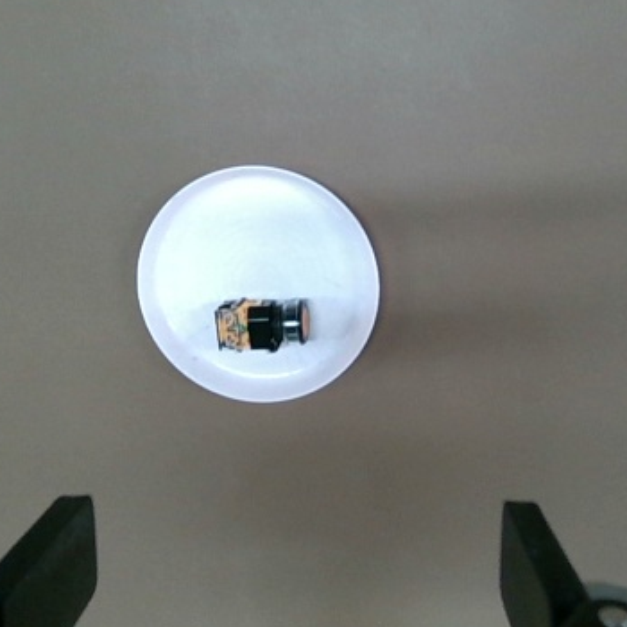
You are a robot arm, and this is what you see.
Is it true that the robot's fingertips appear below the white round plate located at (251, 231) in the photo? Yes.
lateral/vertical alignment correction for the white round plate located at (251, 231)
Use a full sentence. Centering the claw on the white round plate means moving it 2.4 in left and 1.7 in up.
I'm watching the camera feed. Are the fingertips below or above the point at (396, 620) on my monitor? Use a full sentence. In the photo, the fingertips are above the point at (396, 620).
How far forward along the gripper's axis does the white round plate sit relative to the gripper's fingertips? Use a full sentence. The forward distance from the fingertips along the gripper's axis to the white round plate is 14.7 in.
